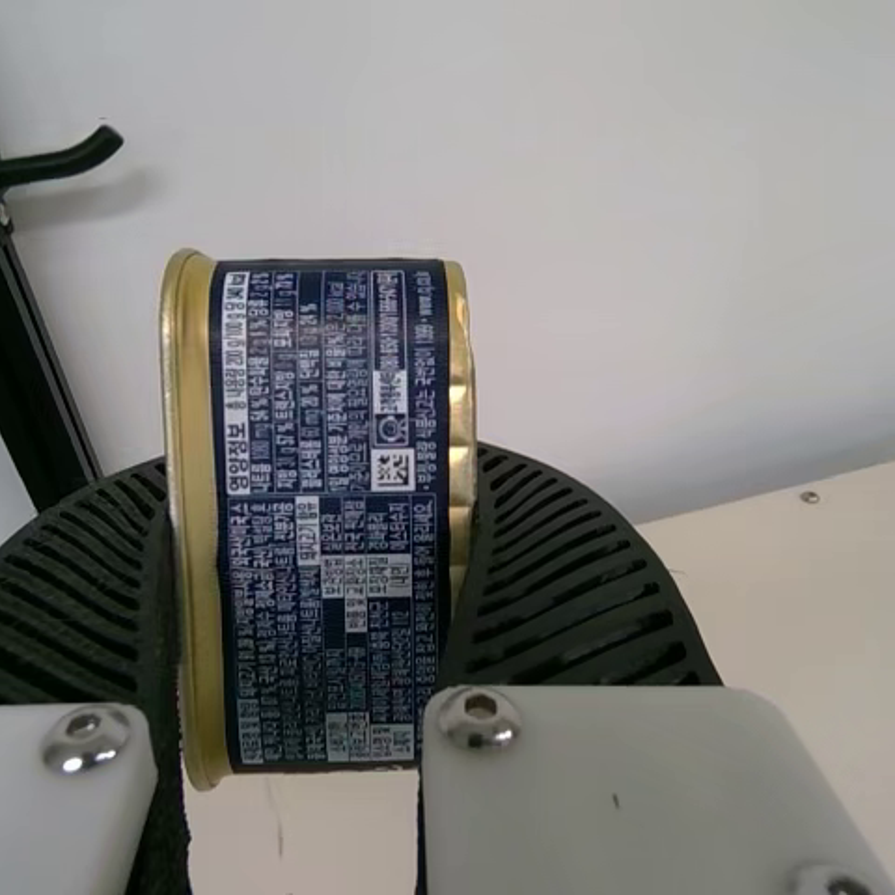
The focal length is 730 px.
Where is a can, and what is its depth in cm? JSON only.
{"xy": [319, 508], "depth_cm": 10.7}
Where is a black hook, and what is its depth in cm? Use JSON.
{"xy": [49, 166], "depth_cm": 40.8}
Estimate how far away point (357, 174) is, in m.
0.48
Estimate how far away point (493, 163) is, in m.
0.50
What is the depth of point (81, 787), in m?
0.06
